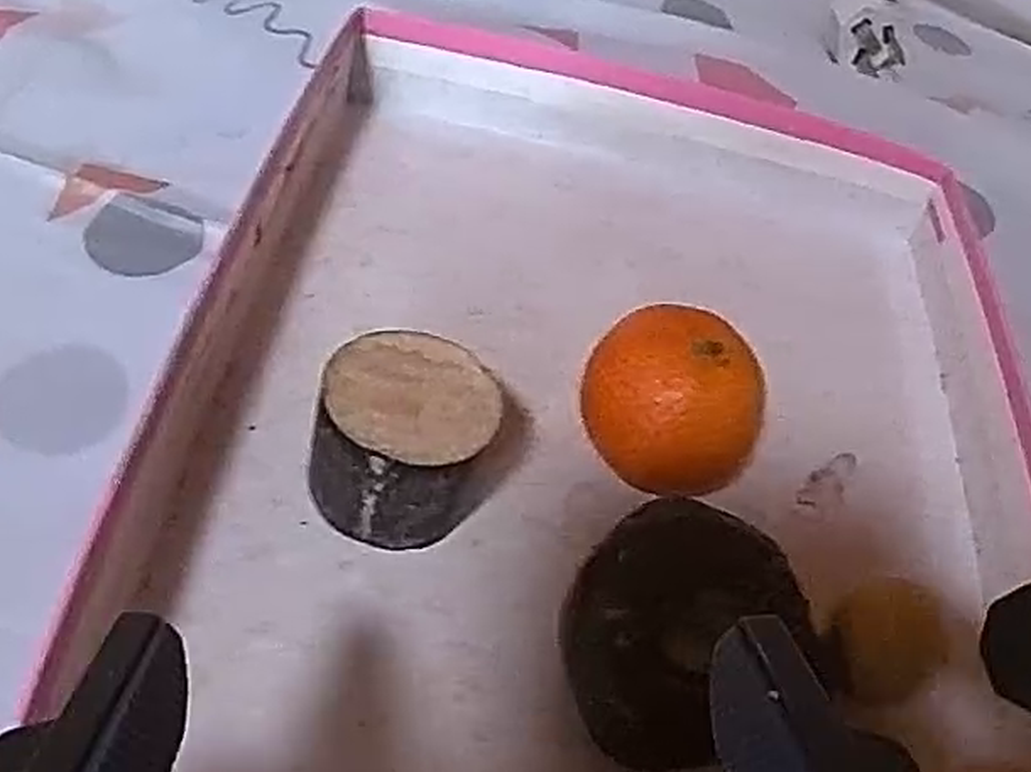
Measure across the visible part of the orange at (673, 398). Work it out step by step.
Physical span ≈ 3.7 cm
Endpoints: (580, 398), (763, 398)
Span in the image = 763 - 580 = 183 px
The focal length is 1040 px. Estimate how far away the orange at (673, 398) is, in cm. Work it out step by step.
Distance = focal length · physical span / span in the image = 1040 · 3.7 / 183 = 21.0 cm
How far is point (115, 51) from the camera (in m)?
0.302
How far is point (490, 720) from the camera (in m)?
0.179
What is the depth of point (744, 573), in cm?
17.5
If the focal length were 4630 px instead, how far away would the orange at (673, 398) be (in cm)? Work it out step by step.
Distance = focal length · physical span / span in the image = 4630 · 3.7 / 183 = 93.6 cm
